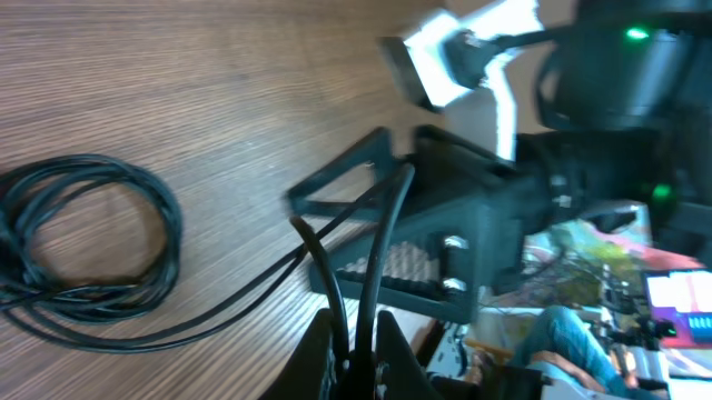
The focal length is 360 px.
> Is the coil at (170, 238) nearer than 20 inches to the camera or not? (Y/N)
Y.
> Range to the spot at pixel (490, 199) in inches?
5.4 inches.
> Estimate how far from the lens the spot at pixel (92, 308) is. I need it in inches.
8.6 inches.
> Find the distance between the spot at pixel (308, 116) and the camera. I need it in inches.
15.3 inches.
